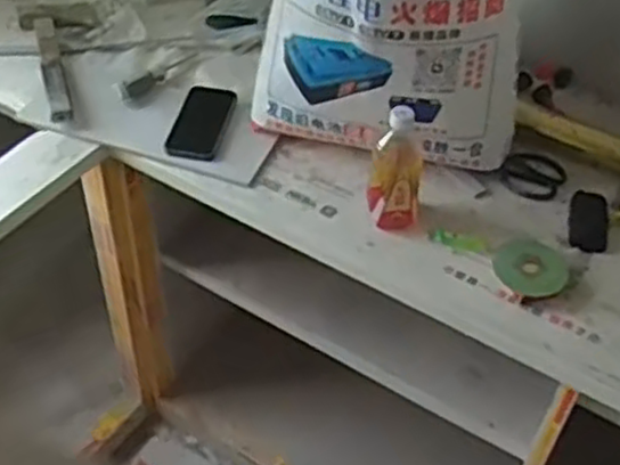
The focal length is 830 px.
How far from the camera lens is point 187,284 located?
161.5 cm

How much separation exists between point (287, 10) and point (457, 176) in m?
0.34

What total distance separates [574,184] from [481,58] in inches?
11.80

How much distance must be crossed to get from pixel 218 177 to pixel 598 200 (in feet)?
1.82

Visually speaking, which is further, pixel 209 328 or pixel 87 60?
pixel 209 328

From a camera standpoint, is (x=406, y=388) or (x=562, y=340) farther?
(x=406, y=388)

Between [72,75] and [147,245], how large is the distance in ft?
1.08

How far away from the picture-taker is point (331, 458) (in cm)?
173.8

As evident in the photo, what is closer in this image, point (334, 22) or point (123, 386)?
point (334, 22)

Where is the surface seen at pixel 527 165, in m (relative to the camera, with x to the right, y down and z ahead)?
(0.332, -0.102, 1.270)

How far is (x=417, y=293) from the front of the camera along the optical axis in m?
1.13

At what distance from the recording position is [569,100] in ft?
4.93

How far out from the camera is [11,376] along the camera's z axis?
1919 mm

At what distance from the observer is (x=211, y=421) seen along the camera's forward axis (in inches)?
71.60

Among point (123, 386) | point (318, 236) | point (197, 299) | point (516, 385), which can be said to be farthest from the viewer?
point (123, 386)

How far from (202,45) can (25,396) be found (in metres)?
0.97

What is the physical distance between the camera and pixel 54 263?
1.91 meters

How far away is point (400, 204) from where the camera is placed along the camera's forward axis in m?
1.13

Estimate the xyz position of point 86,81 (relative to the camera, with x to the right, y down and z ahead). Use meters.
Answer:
(-0.368, -0.248, 1.359)

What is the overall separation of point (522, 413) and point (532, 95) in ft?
1.76

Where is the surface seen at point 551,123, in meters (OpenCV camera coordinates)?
(0.379, -0.171, 1.308)

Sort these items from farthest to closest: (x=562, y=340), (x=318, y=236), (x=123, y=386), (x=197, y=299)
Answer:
1. (x=123, y=386)
2. (x=197, y=299)
3. (x=318, y=236)
4. (x=562, y=340)

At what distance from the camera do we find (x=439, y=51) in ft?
3.47
